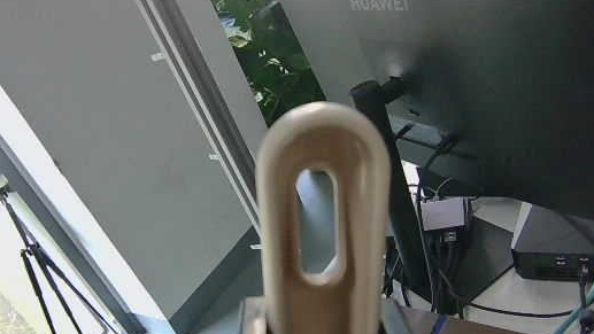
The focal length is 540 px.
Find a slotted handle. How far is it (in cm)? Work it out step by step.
Location: (324, 313)
Opposite edges: (264, 285), (380, 285)
Span in the image = 380 − 264 = 116 px
Real span ≈ 2.9 cm
Distance from the camera = focal length × real span ÷ span in the image = 540 × 2.9 ÷ 116 = 13.5 cm
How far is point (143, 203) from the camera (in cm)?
187.9
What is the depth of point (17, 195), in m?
1.798
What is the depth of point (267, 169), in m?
0.122
